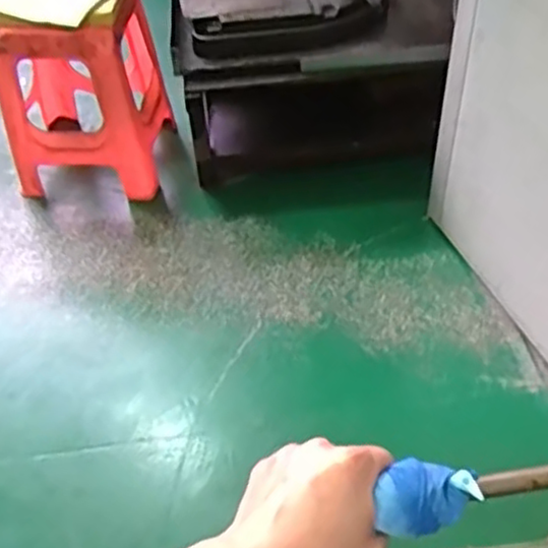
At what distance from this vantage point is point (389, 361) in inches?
62.41

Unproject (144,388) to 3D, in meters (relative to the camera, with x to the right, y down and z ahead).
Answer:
(-0.279, 0.248, 1.599)

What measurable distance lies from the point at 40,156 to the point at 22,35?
1.116 feet

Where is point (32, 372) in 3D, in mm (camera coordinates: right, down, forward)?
(-523, 213, 1599)

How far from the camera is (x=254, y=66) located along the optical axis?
1741 mm

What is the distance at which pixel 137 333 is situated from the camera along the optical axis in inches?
65.14

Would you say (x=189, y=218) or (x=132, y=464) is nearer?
(x=132, y=464)

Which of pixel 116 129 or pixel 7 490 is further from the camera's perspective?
pixel 116 129

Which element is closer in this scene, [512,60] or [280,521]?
[280,521]

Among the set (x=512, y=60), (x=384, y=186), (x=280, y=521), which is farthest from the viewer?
(x=384, y=186)

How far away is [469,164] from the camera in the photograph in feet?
5.26

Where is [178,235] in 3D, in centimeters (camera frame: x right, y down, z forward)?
(-24.4, -9.9, 188.4)

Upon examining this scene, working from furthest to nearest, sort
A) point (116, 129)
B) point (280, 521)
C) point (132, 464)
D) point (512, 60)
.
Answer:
1. point (116, 129)
2. point (132, 464)
3. point (512, 60)
4. point (280, 521)

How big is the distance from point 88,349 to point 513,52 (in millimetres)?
1057

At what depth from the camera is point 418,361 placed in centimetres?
158.2

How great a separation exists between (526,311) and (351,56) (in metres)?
0.72

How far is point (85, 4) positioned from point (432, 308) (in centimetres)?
106.9

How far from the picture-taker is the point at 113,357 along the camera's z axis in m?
1.61

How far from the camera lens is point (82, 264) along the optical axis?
183.3 cm

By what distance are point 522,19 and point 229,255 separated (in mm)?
862

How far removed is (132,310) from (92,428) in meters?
0.28

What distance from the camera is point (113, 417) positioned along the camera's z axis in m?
1.57

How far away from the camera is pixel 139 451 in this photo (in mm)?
1485
